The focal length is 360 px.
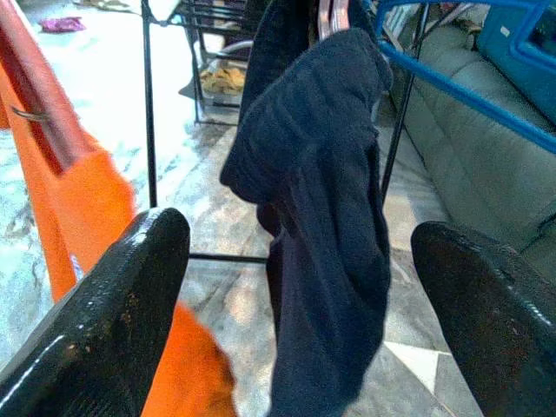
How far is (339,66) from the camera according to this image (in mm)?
134

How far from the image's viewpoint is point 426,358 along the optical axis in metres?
0.805

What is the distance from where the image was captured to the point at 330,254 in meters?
0.125

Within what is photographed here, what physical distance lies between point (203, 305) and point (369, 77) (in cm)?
78.3

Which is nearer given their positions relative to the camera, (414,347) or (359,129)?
(359,129)

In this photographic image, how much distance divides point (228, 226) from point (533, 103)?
2.680 ft

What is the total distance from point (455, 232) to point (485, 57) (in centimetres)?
115.8

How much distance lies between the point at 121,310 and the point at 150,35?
27.98 inches

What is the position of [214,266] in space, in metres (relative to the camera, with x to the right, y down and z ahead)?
(-0.170, 0.147, 0.900)

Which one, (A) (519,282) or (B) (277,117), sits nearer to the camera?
(A) (519,282)

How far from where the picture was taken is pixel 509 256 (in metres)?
0.071

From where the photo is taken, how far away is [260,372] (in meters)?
0.765

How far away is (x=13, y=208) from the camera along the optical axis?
967 millimetres

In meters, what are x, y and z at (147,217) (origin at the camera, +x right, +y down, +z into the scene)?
(-0.032, 0.002, 0.086)

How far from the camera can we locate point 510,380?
0.064 m

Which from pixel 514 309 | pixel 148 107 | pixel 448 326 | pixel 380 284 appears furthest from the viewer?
pixel 148 107

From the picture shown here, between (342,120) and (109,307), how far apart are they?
10.0cm

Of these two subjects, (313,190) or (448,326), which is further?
(313,190)

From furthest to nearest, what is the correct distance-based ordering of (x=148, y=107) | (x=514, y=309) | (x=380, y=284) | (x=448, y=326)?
(x=148, y=107), (x=380, y=284), (x=448, y=326), (x=514, y=309)

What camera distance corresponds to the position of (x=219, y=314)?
0.829 meters

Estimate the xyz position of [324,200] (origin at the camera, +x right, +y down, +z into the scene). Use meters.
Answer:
(0.016, -0.003, 0.128)

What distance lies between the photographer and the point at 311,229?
12.8 centimetres

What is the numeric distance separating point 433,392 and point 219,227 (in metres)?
0.643
